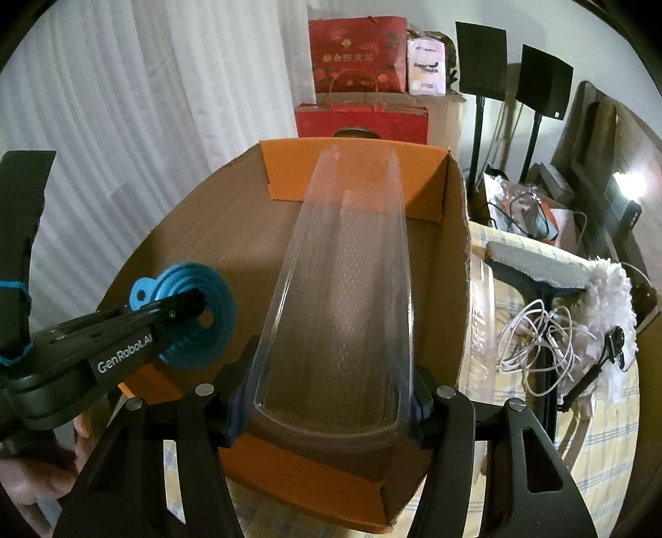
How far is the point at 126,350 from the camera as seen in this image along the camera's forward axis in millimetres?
82

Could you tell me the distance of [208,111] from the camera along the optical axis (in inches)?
9.91

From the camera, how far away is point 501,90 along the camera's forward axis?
409mm

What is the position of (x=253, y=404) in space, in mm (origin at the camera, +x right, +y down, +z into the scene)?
(-26, 48, 83)

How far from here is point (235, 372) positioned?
0.09 meters

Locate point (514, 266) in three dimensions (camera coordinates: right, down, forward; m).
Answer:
(0.183, -0.008, 0.196)

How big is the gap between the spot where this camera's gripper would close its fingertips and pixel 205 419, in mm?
78

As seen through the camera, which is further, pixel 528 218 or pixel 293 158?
pixel 528 218

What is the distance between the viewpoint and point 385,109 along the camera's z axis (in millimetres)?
452

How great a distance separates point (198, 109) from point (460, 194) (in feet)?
1.03

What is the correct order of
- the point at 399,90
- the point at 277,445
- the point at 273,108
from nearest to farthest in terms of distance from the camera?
1. the point at 277,445
2. the point at 273,108
3. the point at 399,90

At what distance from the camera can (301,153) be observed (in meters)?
0.28

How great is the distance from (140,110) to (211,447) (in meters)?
0.38

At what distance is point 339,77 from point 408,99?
16.8 centimetres

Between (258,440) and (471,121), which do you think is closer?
(258,440)

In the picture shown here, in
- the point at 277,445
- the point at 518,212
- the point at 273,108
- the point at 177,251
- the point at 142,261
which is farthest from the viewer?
the point at 518,212

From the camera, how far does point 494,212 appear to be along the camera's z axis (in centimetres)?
47.7

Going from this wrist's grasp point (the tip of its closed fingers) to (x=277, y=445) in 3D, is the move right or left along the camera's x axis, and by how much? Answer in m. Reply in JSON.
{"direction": "left", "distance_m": 0.035}

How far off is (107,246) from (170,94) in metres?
0.25

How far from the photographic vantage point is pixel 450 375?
0.322 ft

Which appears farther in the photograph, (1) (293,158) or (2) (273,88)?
(2) (273,88)

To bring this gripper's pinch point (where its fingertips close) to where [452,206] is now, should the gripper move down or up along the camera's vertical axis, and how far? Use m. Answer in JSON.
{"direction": "up", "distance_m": 0.096}

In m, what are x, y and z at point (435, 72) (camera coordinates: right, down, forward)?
(0.270, -0.493, 0.430)

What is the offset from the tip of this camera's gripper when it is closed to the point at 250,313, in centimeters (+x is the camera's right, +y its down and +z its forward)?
(-7.2, 0.1, 10.5)

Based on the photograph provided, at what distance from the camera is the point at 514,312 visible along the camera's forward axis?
0.20m

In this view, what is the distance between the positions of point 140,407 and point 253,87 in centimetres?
44.5

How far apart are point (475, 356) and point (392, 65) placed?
589mm
